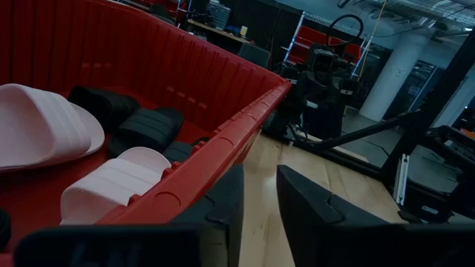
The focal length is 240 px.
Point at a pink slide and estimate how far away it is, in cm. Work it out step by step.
Location: (52, 132)
Opposite edges: (52, 93), (52, 164)
Size in the image = 164 − 93 = 71 px
Actual size ≈ 8.7 cm
Distance from the camera = focal length × actual size ÷ size in the image = 240 × 8.7 ÷ 71 = 29.4 cm
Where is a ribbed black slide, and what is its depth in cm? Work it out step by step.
Location: (149, 130)
Opposite edges: (112, 134), (177, 127)
Size in the image = √((177 − 112)² + (134 − 127)²) = 65 px
Actual size ≈ 10.5 cm
Distance from the camera = focal length × actual size ÷ size in the image = 240 × 10.5 ÷ 65 = 38.8 cm
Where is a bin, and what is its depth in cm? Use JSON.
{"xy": [91, 43], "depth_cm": 49.2}
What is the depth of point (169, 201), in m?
0.091
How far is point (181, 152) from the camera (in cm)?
35.3
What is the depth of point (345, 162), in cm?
75.0
